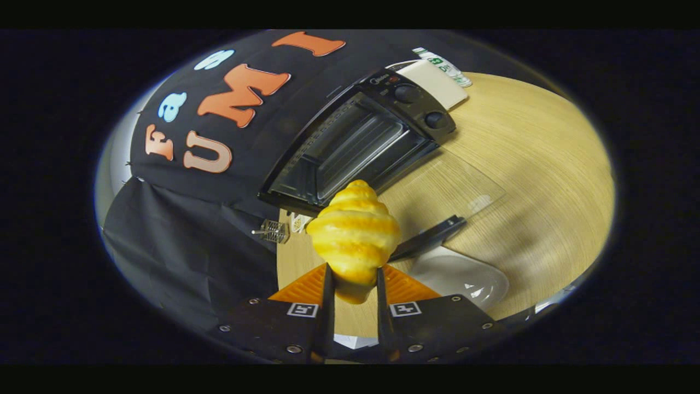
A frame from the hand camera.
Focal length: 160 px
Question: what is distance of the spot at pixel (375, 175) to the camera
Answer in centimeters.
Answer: 29.4cm

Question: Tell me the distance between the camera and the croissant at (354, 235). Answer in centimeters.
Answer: 11.6cm

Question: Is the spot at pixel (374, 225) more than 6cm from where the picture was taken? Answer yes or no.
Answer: yes

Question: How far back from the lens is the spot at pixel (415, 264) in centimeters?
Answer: 18.8cm

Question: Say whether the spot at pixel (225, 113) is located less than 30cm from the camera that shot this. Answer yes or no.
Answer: no

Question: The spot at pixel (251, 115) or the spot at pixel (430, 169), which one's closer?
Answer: the spot at pixel (430, 169)

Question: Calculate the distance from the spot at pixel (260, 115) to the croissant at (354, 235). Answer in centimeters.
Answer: 64.0cm

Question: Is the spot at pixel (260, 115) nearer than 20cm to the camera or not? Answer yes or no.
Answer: no

